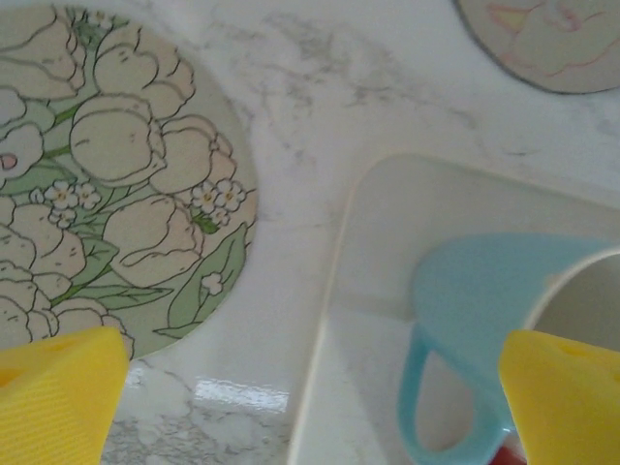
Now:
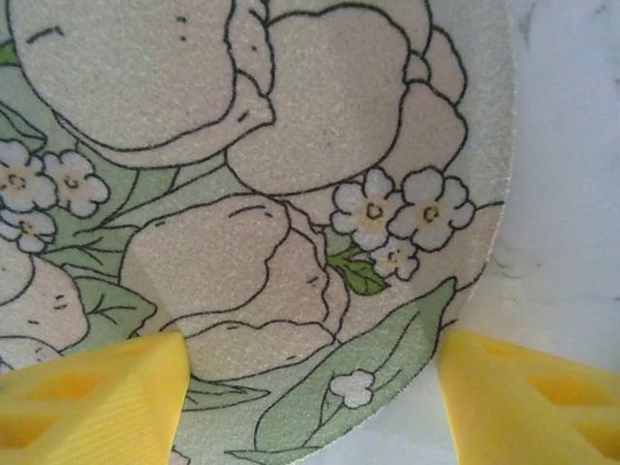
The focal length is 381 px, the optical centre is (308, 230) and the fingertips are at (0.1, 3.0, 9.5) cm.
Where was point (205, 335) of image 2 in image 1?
[141, 262]
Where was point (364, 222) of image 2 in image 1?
[204, 201]
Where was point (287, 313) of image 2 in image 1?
[178, 246]
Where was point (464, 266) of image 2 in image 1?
[247, 217]
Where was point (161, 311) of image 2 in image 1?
[121, 251]
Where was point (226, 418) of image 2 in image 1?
[152, 308]
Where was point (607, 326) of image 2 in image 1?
[316, 239]
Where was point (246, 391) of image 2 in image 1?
[162, 290]
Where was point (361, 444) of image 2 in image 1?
[222, 318]
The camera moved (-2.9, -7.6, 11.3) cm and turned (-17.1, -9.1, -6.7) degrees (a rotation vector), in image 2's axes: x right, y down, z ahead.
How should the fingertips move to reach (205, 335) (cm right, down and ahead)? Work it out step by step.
Match in image 1: (141, 262)
Lens distortion: small
With the camera's turn undone = (141, 262) rotated by (17.1, 9.1, 6.7) degrees = (210, 132)
Parallax in y = 132 - 335 = -203 px
Pixels from centre = 132 - 230 = -98 px
Depth = (focal length · move down - pixels from centre · move ahead) / parallax = (381 · (-7.6) - (-98) · 11.3) / (-203) = (-2895.6 - (-1107.4)) / (-203) = -1788.2 / (-203) = 8.8 cm
Right of the camera = (x - centre x) · depth / focal length = (205 - 308) · 8.8 / 381 = -2.4 cm
Down from the camera = (y - centre y) · depth / focal length = (335 - 230) · 8.8 / 381 = 2.4 cm
Offset = (right, down, depth) - fingertips = (-2.4, 2.4, 8.8) - (0.1, 3.0, 9.5) = (-2.5, -0.6, -0.7) cm
If I closed now, would that point be between the fingertips? maybe
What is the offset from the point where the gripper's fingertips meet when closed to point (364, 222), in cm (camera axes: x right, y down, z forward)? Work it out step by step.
Match in image 1: (204, 201)
Lens distortion: small
With the camera's turn undone = (204, 201) rotated by (17.1, 9.1, 6.7) degrees = (273, 74)
Parallax in y = 74 - 222 = -148 px
Pixels from centre = 74 - 230 = -156 px
Depth = (focal length · move down - pixels from centre · move ahead) / parallax = (381 · (-7.6) - (-156) · 11.3) / (-148) = (-2895.6 - (-1762.8)) / (-148) = -1132.8 / (-148) = 7.7 cm
Right of the camera = (x - centre x) · depth / focal length = (364 - 308) · 7.7 / 381 = 1.1 cm
Down from the camera = (y - centre y) · depth / focal length = (222 - 230) · 7.7 / 381 = -0.2 cm
Offset = (right, down, depth) - fingertips = (1.1, -0.2, 7.7) - (0.1, 3.0, 9.5) = (1.0, -3.2, -1.8) cm
If I closed now, would that point be between the fingertips? no
